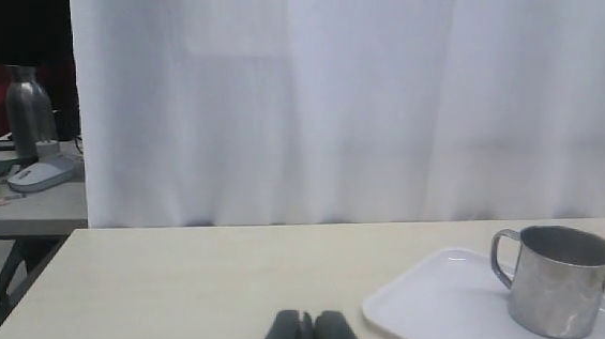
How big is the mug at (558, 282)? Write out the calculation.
Real size ~ 11.1 cm
Edges: (490, 262), (602, 295)
Size in pixels = sqrt((602 - 490)**2 + (295 - 262)**2) = 117 px
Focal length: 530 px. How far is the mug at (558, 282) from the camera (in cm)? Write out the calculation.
Distance from the camera = focal length * real size / size in pixels = 530 * 11.1 / 117 = 50.3 cm
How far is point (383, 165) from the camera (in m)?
0.691
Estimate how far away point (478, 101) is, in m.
0.658
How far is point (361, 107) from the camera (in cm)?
65.2
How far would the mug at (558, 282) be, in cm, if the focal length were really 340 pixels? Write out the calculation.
Distance from the camera = focal length * real size / size in pixels = 340 * 11.1 / 117 = 32.3 cm
